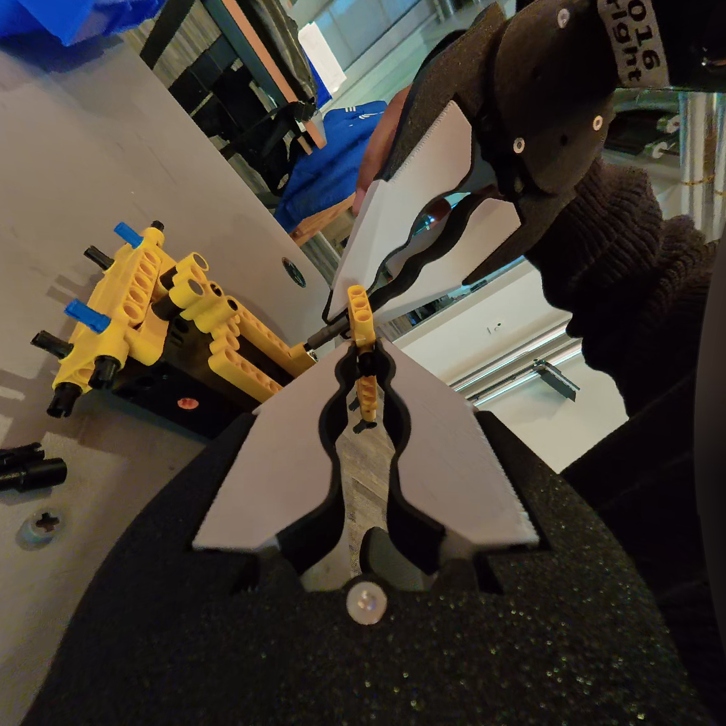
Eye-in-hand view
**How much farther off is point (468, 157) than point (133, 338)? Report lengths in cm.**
Roughly 4.8 cm.

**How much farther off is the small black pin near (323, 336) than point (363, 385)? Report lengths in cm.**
Roughly 2.5 cm.

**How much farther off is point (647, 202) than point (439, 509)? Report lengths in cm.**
Roughly 19.9 cm.

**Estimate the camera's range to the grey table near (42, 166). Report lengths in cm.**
Roughly 15.5 cm.

